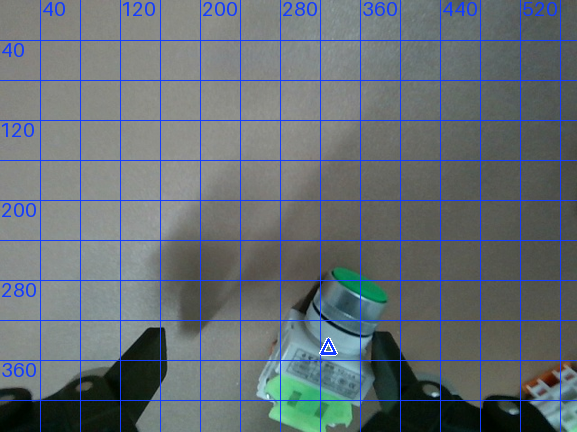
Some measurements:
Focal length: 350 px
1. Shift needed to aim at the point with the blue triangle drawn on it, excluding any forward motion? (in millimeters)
24 mm to the right, 17 mm up.
